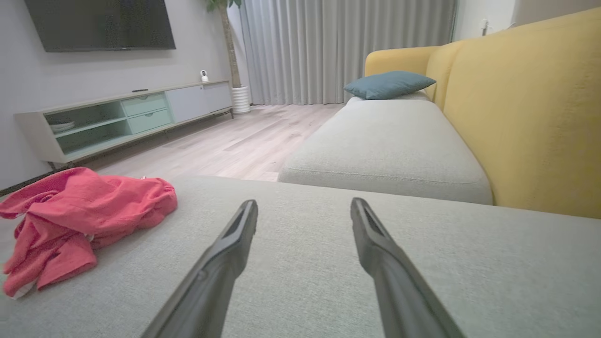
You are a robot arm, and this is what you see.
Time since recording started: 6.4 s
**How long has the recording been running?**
The recording has been running for 6.4 s.

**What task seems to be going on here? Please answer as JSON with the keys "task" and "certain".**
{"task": "possibly picking up or tidying the red garment lying on the sofa", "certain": false}

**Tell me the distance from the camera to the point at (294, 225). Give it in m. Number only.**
0.35

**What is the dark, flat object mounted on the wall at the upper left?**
It looks like a flat-screen television.

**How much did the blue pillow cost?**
I can't tell the pillow's price from a photo.

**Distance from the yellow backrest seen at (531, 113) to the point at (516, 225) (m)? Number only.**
0.28

